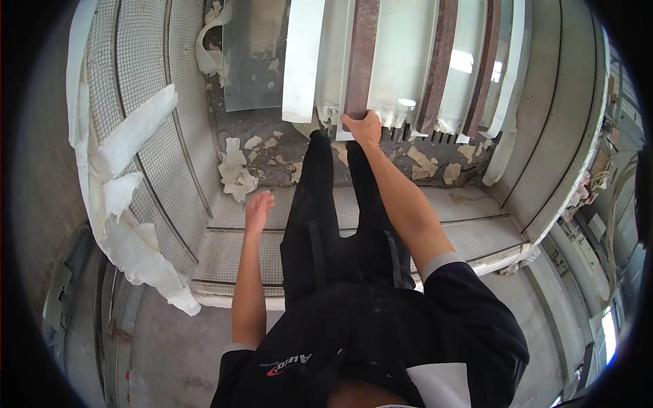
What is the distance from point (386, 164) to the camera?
0.47 meters

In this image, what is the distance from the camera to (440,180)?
136.2 centimetres

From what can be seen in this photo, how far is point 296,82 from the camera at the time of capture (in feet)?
1.66

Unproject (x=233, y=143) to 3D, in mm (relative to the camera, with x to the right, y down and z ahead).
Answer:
(-535, -298, 1019)

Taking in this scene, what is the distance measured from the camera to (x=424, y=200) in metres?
0.38

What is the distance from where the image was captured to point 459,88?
0.64 m

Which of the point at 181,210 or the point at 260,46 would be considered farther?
the point at 260,46

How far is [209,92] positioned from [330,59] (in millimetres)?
706

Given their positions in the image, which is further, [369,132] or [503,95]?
[503,95]

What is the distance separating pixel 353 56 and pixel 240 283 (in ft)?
2.05

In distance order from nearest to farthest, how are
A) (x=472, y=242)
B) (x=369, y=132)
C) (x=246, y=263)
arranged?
(x=246, y=263)
(x=369, y=132)
(x=472, y=242)

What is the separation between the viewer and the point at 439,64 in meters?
0.50

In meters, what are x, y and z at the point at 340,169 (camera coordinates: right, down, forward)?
(0.047, -0.172, 1.225)

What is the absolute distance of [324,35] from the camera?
481 mm

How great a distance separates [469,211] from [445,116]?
31.57 inches

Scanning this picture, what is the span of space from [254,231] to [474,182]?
1597mm

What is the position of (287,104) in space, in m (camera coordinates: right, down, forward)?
(-0.128, -0.268, 0.546)

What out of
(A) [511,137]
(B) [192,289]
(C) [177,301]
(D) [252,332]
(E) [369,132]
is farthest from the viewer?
(A) [511,137]

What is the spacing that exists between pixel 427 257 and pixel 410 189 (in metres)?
0.16

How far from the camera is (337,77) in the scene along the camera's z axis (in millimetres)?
536

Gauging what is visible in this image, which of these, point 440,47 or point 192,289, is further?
point 192,289

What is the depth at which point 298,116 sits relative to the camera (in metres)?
0.58

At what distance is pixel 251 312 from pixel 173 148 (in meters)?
0.66
